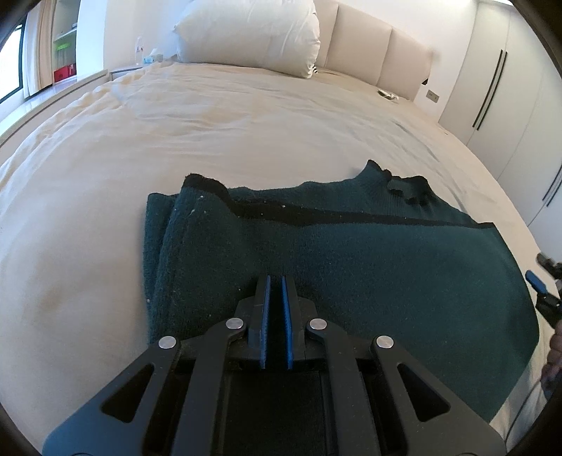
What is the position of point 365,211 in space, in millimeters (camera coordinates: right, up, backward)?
(81, 15, -186)

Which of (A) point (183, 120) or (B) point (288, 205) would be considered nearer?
(B) point (288, 205)

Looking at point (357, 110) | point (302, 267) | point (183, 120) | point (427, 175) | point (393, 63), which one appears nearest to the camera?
point (302, 267)

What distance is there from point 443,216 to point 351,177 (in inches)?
5.48

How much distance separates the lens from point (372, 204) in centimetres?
19.6

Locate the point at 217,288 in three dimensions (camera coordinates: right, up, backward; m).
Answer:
(-0.031, -0.031, -0.109)

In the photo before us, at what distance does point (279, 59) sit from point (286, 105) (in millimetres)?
503

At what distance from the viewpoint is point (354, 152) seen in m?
0.268

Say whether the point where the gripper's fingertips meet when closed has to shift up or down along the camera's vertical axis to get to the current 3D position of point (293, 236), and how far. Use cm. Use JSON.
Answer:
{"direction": "up", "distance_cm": 2.9}

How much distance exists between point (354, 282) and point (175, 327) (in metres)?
0.111

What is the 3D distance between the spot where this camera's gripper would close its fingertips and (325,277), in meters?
0.032

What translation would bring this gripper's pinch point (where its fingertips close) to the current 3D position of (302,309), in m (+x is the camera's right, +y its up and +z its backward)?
(0.012, -0.001, 0.041)

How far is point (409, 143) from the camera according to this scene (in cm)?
40.1

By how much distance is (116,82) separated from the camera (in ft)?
1.171

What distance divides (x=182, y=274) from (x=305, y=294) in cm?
7.1

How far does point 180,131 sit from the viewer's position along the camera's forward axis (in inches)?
8.22

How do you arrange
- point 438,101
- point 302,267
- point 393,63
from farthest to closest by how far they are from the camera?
point 438,101 > point 393,63 > point 302,267

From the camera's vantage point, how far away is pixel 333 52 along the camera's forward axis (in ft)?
3.459

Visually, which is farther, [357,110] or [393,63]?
[393,63]

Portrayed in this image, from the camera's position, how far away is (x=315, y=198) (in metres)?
0.182

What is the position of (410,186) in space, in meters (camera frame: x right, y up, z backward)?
(0.172, 0.054, -0.237)

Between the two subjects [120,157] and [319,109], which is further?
[319,109]

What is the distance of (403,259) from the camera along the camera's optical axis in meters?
0.154

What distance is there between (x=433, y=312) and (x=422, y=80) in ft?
6.741

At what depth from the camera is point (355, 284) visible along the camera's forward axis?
5.30 inches

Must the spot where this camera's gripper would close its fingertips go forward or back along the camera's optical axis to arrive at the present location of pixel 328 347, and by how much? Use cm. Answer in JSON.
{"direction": "back", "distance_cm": 6.6}

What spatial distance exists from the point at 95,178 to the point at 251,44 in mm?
764
